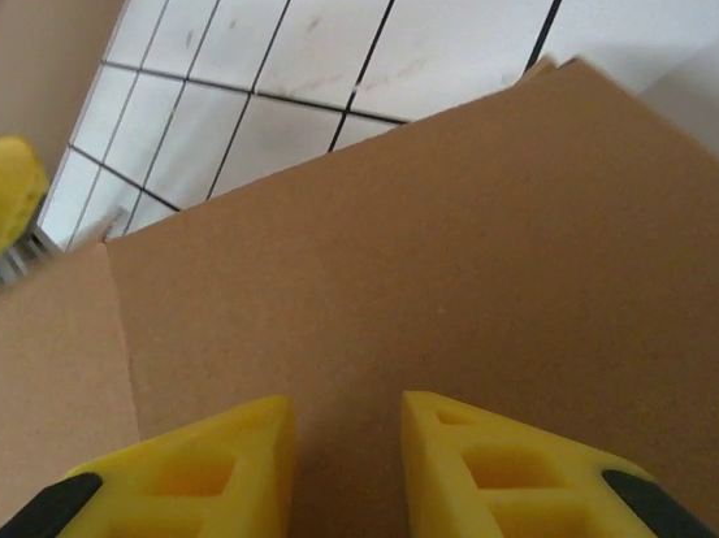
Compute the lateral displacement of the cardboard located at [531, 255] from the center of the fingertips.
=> About 4.3 centimeters to the right.
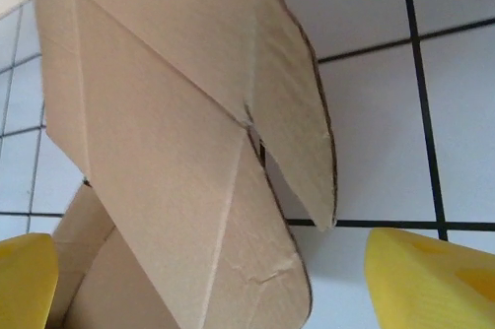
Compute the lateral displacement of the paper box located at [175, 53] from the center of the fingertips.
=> About 1.1 centimeters to the left.
